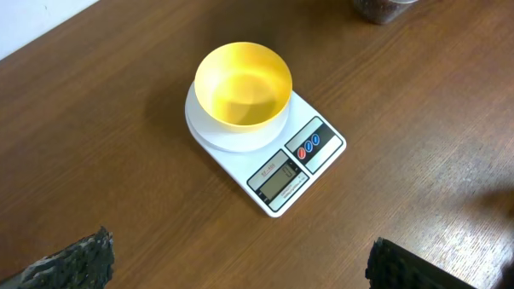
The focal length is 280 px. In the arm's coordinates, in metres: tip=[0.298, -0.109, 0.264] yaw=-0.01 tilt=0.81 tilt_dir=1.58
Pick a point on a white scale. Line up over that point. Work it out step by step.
White scale: pixel (275, 158)
Going straight down, the gripper lands at: (246, 255)
Error right in the image ≈ 0.038 m
Error up in the image ≈ 0.124 m
Image right, in the arm's axes = (cos(yaw), sin(yaw)) = (cos(-0.01), sin(-0.01)) = (1.000, -0.010)
Image up, in the arm's axes = (-sin(yaw), cos(yaw)) = (0.010, 1.000)
Move = error right × image right + error up × image up = 0.038 × (1.000, -0.010) + 0.124 × (0.010, 1.000) = (0.039, 0.124) m
Goal = tip + move = (0.298, -0.109) + (0.039, 0.124) = (0.337, 0.015) m
Length of the move = √(0.039² + 0.124²) = 0.130 m
Lined up before the move (within 0.02 m)? 0.130 ≥ 0.02, so no
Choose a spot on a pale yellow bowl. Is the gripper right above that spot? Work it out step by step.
Pale yellow bowl: pixel (243, 78)
Going straight down, the gripper lands at: (246, 255)
Error right in the image ≈ -0.006 m
Error up in the image ≈ 0.236 m
Image right, in the arm's axes = (cos(yaw), sin(yaw)) = (cos(-0.01), sin(-0.01)) = (1.000, -0.010)
Image up, in the arm's axes = (-sin(yaw), cos(yaw)) = (0.010, 1.000)
Move = error right × image right + error up × image up = -0.006 × (1.000, -0.010) + 0.236 × (0.010, 1.000) = (-0.004, 0.236) m
Goal = tip + move = (0.298, -0.109) + (-0.004, 0.236) = (0.294, 0.127) m
Length of the move = √((-0.004)² + 0.236²) = 0.236 m
Lined up (within 0.02 m)? 0.236 ≥ 0.02, so no
